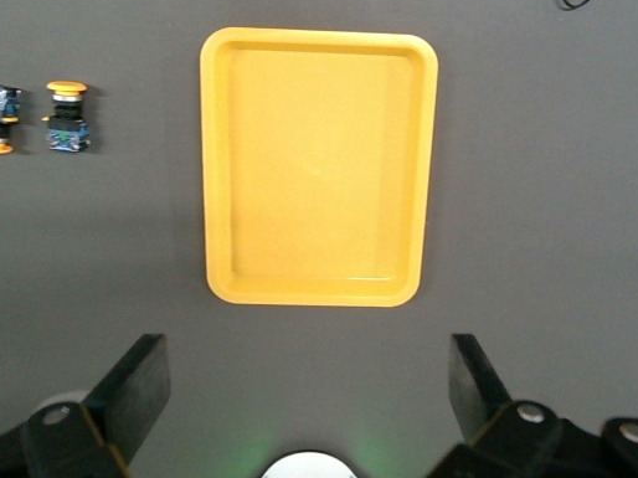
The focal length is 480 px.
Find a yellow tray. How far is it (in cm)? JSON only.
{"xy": [318, 117], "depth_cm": 57.9}
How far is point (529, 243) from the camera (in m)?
0.625
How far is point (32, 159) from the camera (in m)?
0.589
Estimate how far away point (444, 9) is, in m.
0.552
